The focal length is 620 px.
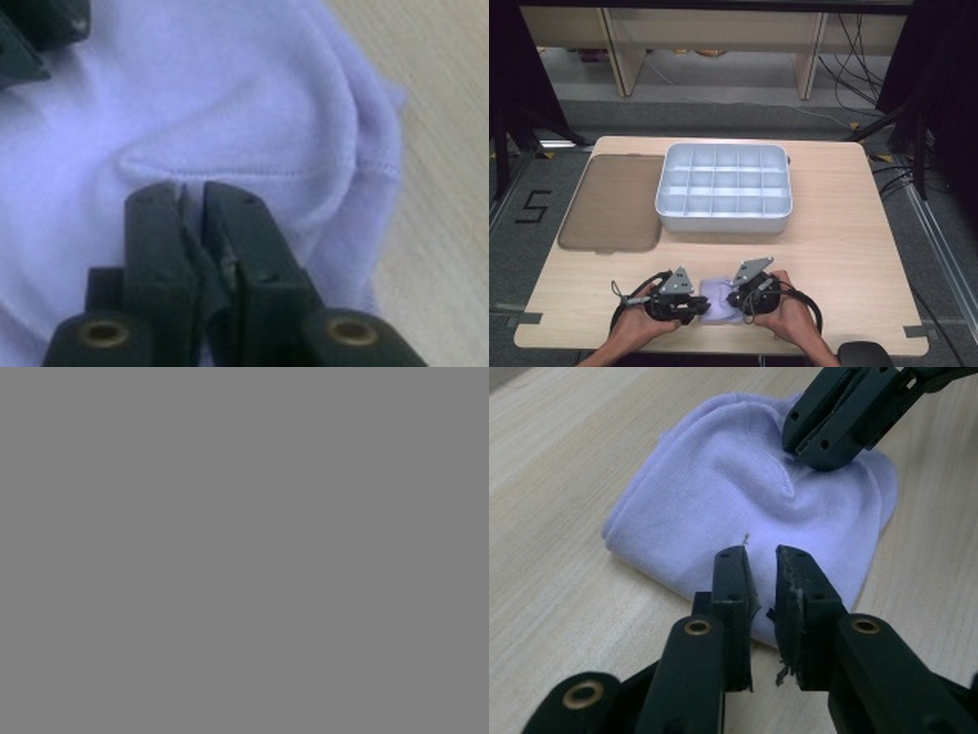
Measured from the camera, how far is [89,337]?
59 millimetres

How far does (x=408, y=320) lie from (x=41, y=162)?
0.080 m

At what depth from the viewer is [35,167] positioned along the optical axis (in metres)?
0.110

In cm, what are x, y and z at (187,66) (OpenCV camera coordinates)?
(-1.1, -2.1, 11.1)

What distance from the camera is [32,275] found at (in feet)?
0.328

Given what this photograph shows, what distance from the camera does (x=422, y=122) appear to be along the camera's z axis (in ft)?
0.484

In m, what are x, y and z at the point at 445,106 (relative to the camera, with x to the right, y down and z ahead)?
(0.044, -0.018, 0.150)

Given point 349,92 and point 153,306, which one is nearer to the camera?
point 153,306

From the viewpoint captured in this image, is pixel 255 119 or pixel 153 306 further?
pixel 255 119

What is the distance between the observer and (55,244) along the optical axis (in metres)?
0.101

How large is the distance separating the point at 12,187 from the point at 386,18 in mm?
98

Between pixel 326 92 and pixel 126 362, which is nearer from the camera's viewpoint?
pixel 126 362

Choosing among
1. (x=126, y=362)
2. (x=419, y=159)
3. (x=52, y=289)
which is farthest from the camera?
(x=419, y=159)

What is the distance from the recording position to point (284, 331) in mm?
67

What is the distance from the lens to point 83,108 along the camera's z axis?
0.379ft

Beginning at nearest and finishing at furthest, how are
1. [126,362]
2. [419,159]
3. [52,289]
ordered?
[126,362] → [52,289] → [419,159]

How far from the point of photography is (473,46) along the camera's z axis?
15.6cm

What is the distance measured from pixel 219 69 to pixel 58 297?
4.9cm

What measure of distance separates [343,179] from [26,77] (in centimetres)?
5.9

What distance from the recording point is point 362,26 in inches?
6.09

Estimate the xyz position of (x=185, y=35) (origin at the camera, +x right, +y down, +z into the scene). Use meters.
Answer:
(-0.012, -0.028, 0.116)

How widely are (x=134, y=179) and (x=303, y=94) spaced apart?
0.033m

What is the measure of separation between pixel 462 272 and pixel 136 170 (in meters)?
0.074
